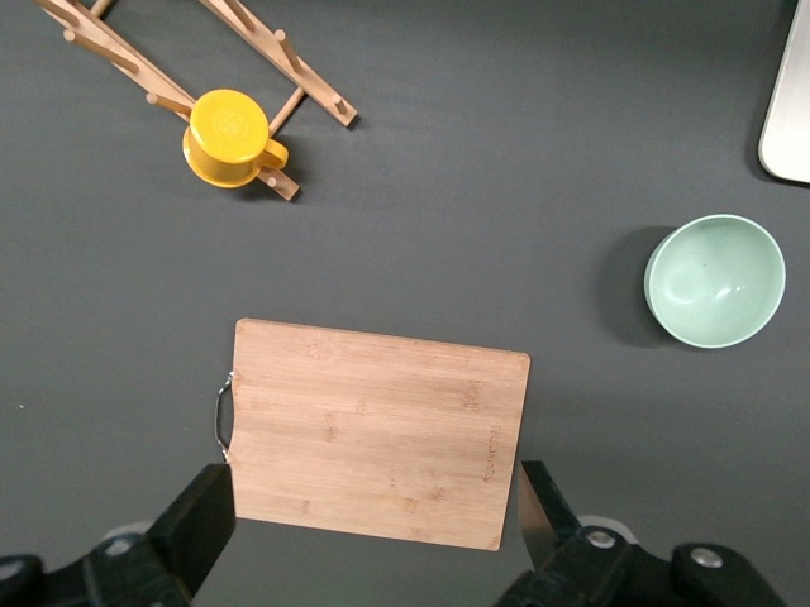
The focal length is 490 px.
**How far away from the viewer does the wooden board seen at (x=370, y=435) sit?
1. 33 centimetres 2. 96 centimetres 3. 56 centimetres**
3

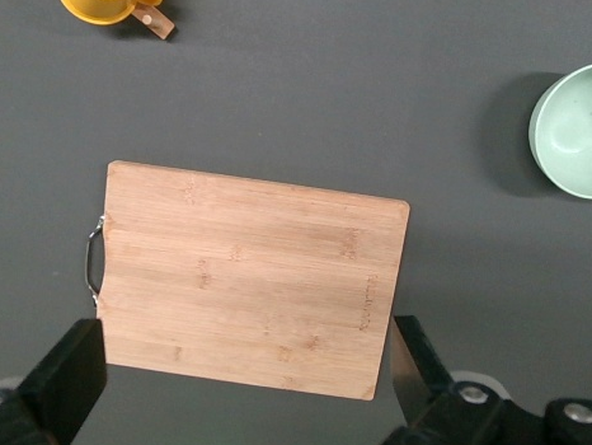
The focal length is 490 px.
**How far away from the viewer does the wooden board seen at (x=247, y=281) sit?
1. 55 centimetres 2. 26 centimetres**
1

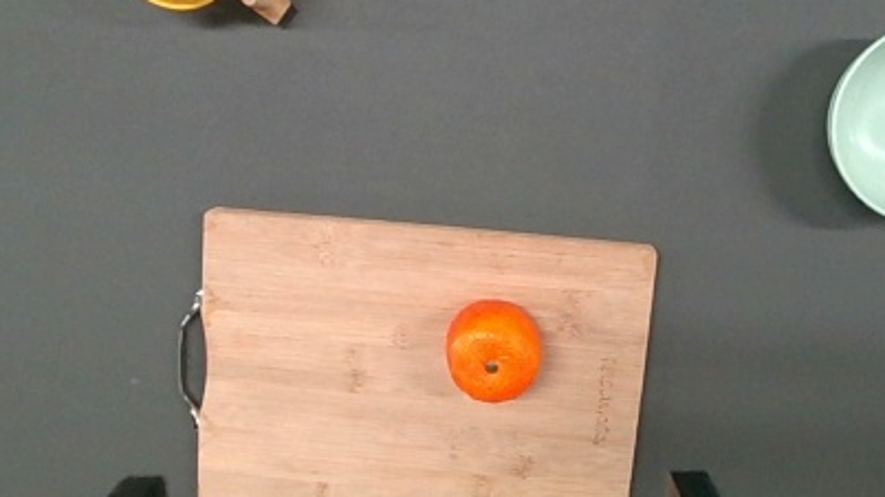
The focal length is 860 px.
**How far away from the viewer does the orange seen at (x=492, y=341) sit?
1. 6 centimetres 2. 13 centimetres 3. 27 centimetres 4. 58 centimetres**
4

